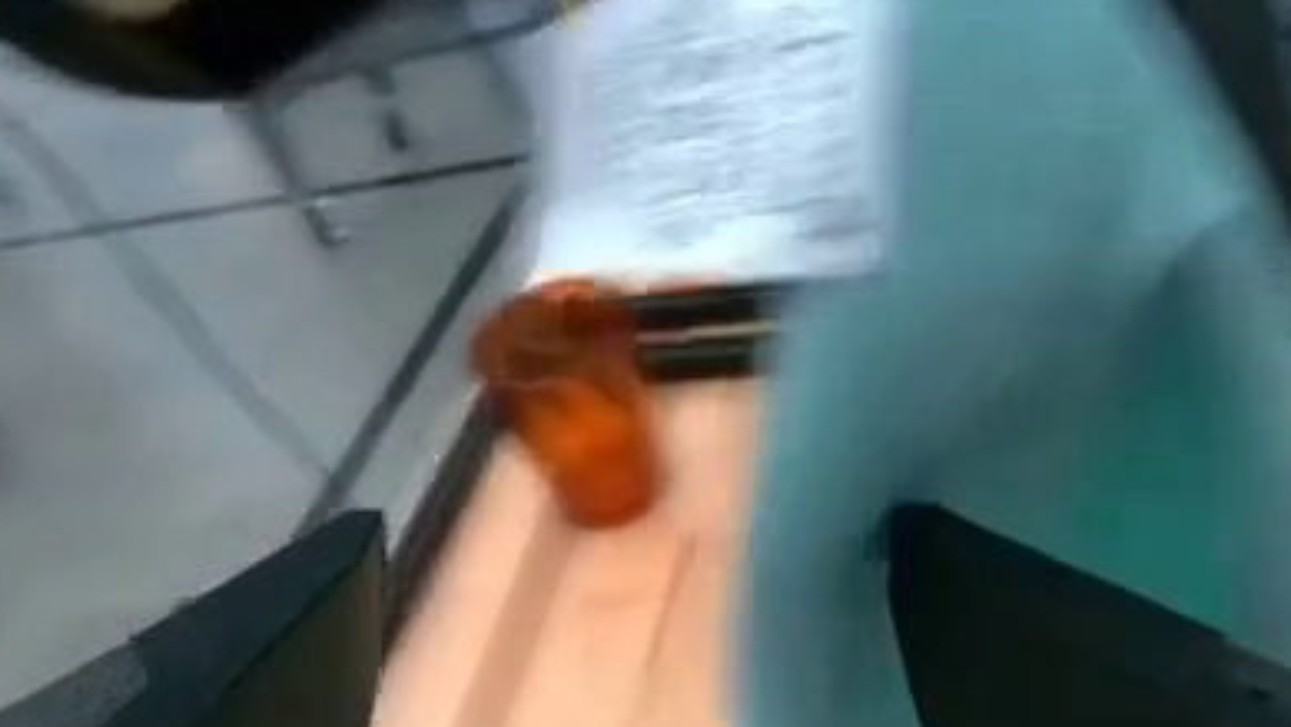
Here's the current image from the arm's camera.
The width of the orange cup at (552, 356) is 0.07 m.
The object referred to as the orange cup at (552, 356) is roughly 0.13 m long.
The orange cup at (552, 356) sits 0.59 m from the camera.
